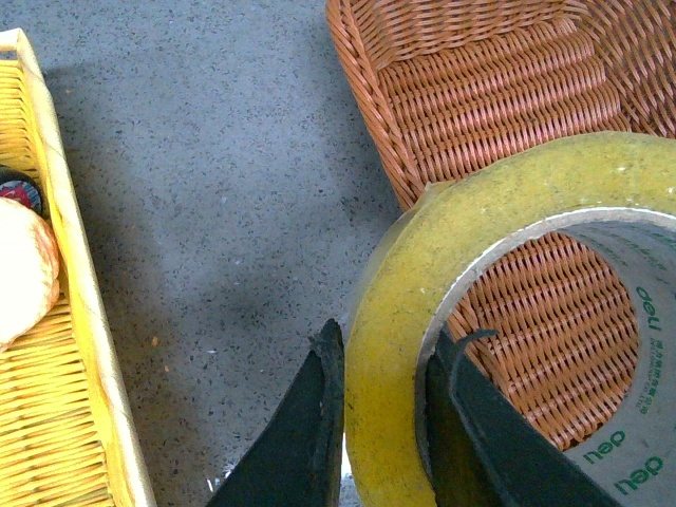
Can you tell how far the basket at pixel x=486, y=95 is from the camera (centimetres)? 30.1 centimetres
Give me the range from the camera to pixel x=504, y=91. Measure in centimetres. 30.1 centimetres
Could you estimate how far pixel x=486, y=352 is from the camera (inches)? 8.0 inches
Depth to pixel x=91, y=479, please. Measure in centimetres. 22.5 centimetres
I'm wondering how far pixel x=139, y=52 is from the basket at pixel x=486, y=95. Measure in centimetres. 24.8 centimetres
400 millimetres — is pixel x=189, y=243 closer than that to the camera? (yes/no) yes
